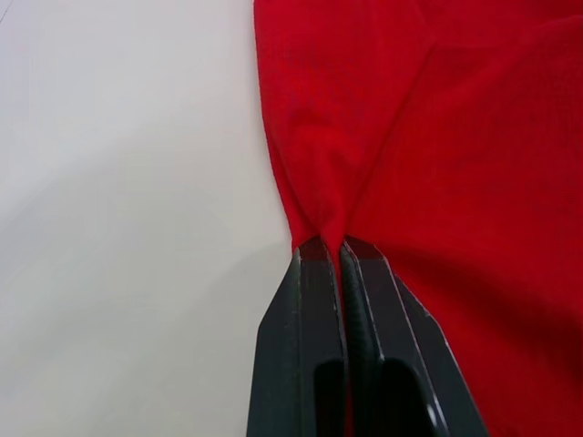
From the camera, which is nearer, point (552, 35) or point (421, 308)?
point (421, 308)

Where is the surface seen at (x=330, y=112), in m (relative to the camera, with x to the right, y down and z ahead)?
(0.012, -0.032, 0.108)

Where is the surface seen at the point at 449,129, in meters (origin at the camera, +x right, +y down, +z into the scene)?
(0.049, -0.027, 0.110)

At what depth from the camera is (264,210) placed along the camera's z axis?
112 mm

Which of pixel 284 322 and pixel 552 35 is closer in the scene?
pixel 284 322

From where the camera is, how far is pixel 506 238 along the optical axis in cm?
9.6

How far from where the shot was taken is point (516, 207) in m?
0.10

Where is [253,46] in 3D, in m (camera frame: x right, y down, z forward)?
(-0.014, -0.062, 0.129)

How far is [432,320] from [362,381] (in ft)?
0.06

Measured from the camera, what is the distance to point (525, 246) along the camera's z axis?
0.09 m

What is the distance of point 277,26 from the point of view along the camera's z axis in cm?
12.6

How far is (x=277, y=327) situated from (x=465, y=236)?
0.204 ft

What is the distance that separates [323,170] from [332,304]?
0.04m

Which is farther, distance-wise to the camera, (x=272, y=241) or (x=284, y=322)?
(x=272, y=241)

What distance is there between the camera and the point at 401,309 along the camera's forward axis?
6.5 centimetres

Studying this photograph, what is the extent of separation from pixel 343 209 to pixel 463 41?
0.08 m

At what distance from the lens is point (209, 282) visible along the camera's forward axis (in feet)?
0.34

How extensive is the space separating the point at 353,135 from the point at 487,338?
0.210 ft

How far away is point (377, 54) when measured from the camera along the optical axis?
0.12m

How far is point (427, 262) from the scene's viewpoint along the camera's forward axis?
0.09 meters

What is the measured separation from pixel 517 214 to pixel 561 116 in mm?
36
